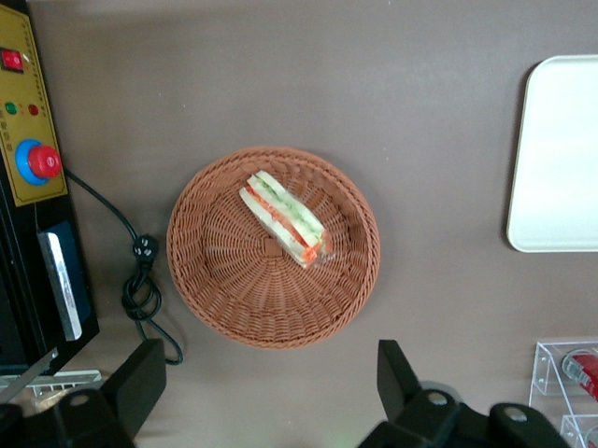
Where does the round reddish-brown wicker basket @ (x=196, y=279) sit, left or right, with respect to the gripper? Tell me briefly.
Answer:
left
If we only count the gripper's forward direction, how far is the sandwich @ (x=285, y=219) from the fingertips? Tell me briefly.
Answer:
0.291 m forward.
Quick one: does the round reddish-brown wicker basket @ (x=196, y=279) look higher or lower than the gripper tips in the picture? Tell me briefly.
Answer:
In the picture, the round reddish-brown wicker basket @ (x=196, y=279) appears higher than the gripper tips.
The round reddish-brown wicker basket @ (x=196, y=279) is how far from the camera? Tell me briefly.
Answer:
Somewhere near 0.537 m.
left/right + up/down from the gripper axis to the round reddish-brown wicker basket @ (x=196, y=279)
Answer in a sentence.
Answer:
It's 0.141 m left and 0.084 m down in the gripper's frame.
